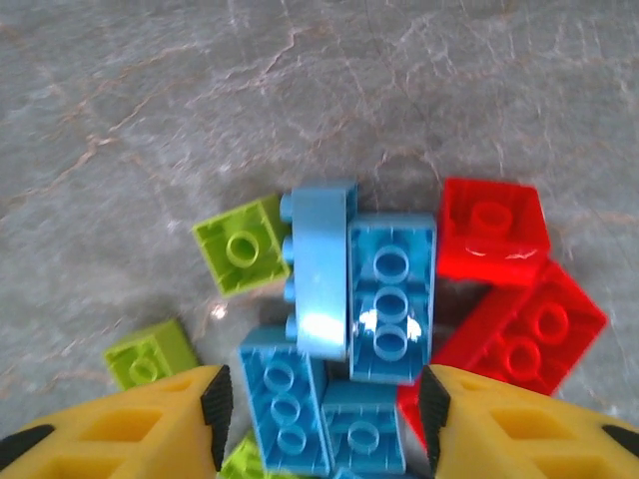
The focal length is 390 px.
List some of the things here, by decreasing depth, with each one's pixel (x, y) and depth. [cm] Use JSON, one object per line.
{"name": "green toy brick", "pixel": [147, 355], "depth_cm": 18.3}
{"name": "blue toy brick", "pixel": [360, 420], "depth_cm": 16.6}
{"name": "blue toy brick", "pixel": [286, 387], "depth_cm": 16.5}
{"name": "red toy brick", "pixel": [407, 395], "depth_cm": 15.8}
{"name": "green toy brick", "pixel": [241, 246], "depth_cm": 15.7}
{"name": "blue toy brick", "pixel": [391, 257], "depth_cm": 14.5}
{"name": "red toy brick", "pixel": [529, 338], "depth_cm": 13.5}
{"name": "blue toy brick", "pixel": [319, 217], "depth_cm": 13.4}
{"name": "red toy brick", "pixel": [494, 233], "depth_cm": 12.6}

